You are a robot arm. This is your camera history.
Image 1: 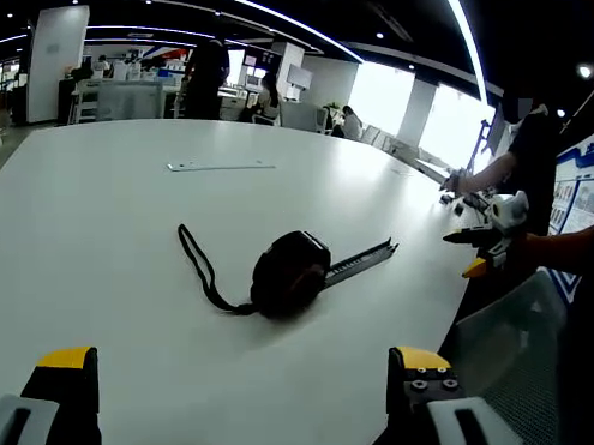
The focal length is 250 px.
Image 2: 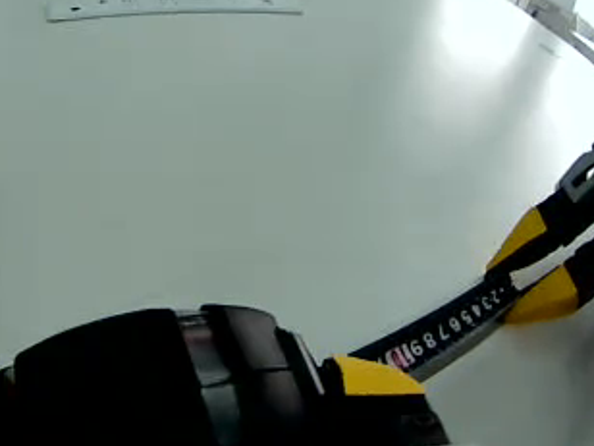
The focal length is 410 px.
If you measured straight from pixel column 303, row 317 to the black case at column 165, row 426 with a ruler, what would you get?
0.11 metres
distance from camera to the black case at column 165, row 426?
0.07 metres
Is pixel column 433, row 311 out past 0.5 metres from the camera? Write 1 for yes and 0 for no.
0
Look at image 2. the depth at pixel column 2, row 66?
0.24 metres
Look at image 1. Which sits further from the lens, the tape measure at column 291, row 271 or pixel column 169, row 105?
Pixel column 169, row 105
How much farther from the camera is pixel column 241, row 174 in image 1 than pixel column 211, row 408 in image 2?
0.51 metres
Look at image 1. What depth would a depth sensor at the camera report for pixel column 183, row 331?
0.21 metres
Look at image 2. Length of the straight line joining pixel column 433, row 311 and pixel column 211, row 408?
0.15 metres
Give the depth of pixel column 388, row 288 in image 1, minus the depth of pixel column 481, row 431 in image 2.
0.20 metres
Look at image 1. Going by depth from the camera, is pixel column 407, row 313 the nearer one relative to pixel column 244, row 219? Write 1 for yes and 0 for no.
1
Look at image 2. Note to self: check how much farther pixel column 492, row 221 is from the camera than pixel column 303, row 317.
0.09 metres
